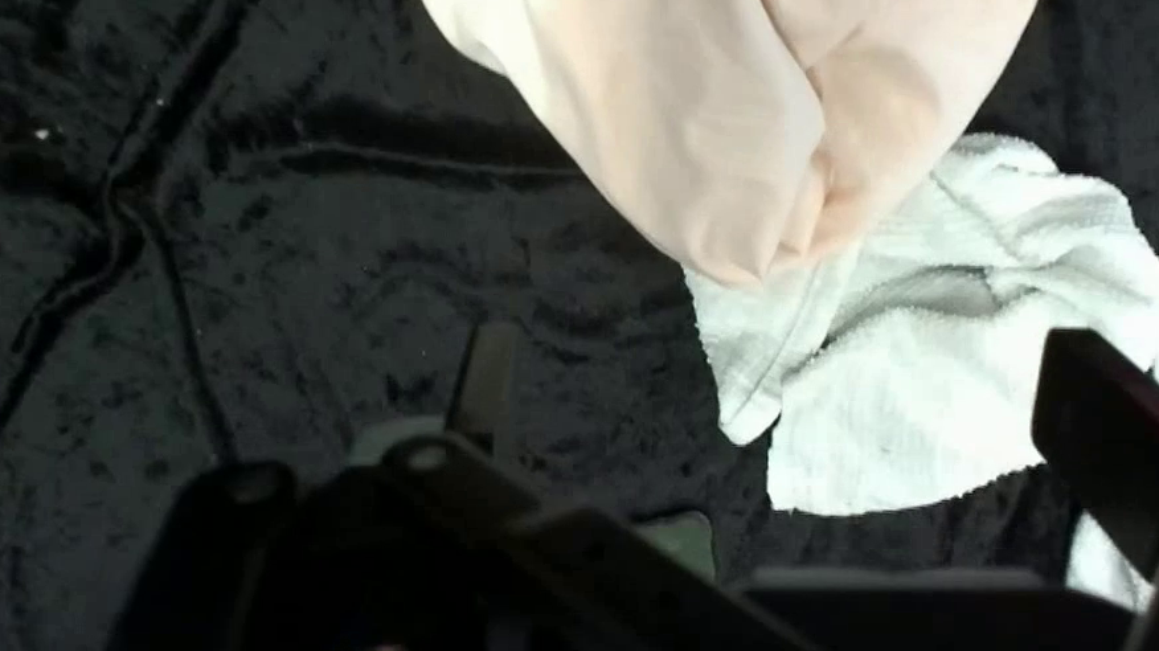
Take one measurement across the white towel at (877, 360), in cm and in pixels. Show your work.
Real size ≈ 18.7 cm
Edges: (728, 434), (1138, 231)
Size in the image = sqrt((1138 - 728)^2 + (434 - 231)^2) = 458 px
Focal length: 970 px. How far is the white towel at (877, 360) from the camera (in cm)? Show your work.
Distance = focal length * real size / size in the image = 970 * 18.7 / 458 = 39.6 cm
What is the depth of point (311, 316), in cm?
44.6
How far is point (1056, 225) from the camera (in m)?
0.399
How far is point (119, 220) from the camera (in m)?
0.429
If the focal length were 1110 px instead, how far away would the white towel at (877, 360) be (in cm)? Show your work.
Distance = focal length * real size / size in the image = 1110 * 18.7 / 458 = 45.3 cm
